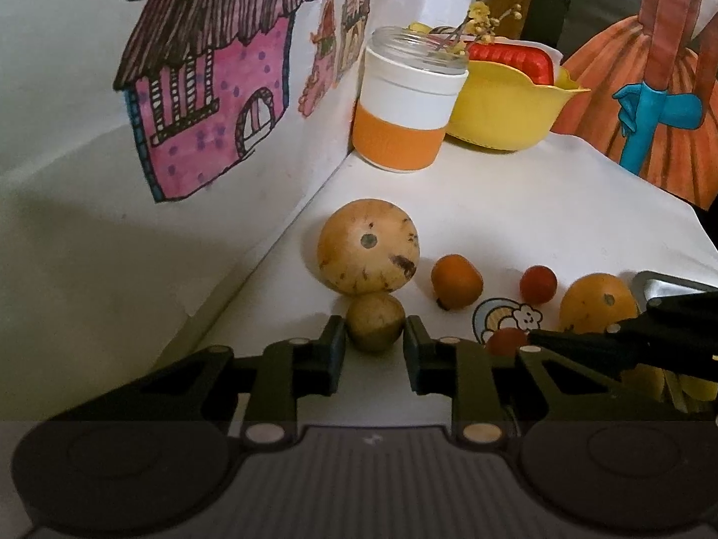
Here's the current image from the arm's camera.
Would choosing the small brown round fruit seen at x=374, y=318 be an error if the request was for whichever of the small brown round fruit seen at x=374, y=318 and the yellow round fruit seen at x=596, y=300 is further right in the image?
Yes.
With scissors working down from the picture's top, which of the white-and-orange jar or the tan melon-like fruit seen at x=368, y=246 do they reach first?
The white-and-orange jar.
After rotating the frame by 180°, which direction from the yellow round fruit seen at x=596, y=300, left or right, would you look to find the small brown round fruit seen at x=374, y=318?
Right.
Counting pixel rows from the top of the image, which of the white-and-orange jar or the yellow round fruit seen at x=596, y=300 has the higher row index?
The yellow round fruit.
